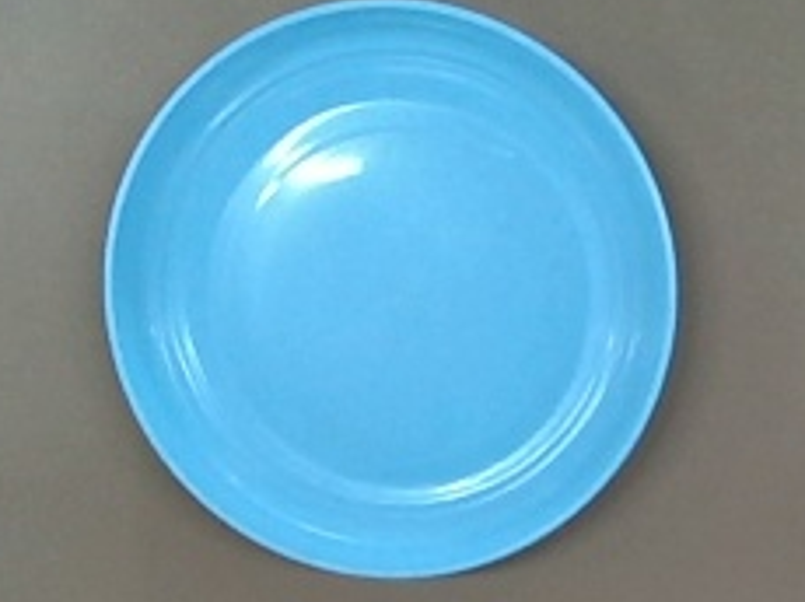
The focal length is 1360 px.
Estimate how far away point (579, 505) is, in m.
0.484
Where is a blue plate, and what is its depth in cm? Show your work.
Location: (393, 278)
Endpoints: (390, 1), (390, 575)
Apparent size = 575 - 1 = 574 px
True size ≈ 20.0 cm
Distance = focal length * true size / apparent size = 1360 * 20.0 / 574 = 47.4 cm
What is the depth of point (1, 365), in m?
0.507
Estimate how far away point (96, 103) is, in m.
0.486
